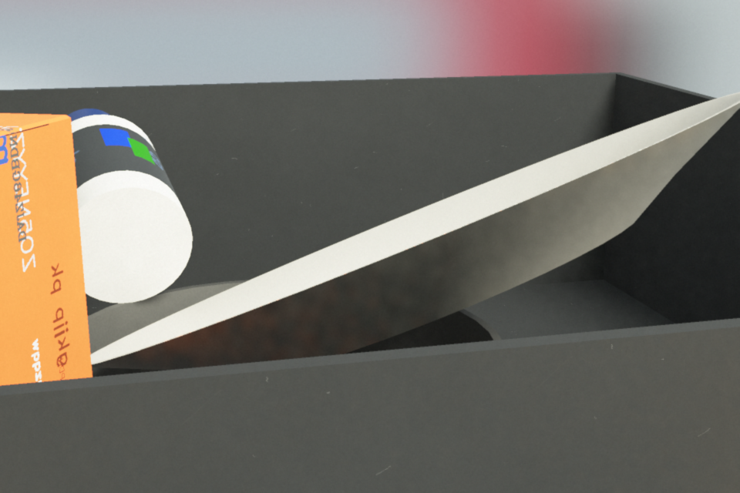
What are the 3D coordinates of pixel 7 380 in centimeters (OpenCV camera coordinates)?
(-8.5, 3.1, 29.2)

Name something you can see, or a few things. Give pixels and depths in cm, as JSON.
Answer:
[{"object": "bottle", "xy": [126, 211], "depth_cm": 46.8}]

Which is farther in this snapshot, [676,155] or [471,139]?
[471,139]

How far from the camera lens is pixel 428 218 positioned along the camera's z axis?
525 millimetres

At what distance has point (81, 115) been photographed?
21.53 inches

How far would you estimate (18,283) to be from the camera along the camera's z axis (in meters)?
0.294

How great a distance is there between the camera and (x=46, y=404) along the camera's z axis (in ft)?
0.756

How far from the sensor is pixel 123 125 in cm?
52.0

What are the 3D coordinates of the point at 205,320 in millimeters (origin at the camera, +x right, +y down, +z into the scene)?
(-63, 28, 477)

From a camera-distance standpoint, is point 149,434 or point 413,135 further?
point 413,135

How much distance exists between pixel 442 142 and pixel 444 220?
0.502 feet

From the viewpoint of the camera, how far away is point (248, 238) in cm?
64.7

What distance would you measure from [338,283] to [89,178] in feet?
0.641

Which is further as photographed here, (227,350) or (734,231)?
(734,231)

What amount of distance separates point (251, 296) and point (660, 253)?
0.816 feet

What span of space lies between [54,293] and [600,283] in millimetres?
448

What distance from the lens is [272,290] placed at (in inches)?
19.79

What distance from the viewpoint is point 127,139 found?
1.659 ft
